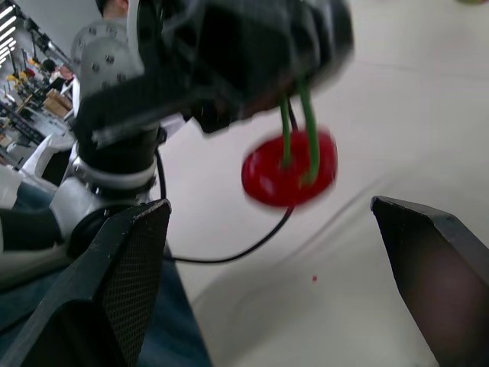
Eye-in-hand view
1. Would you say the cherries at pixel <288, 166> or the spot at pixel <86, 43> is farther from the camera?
the spot at pixel <86, 43>
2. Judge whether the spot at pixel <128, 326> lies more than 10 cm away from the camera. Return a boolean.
false
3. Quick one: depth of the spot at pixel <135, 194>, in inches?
10.1 in
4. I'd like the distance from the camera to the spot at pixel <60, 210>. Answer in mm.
245 mm
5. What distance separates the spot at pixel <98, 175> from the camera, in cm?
23.7 cm
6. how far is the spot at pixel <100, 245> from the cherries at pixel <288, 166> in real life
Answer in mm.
60 mm
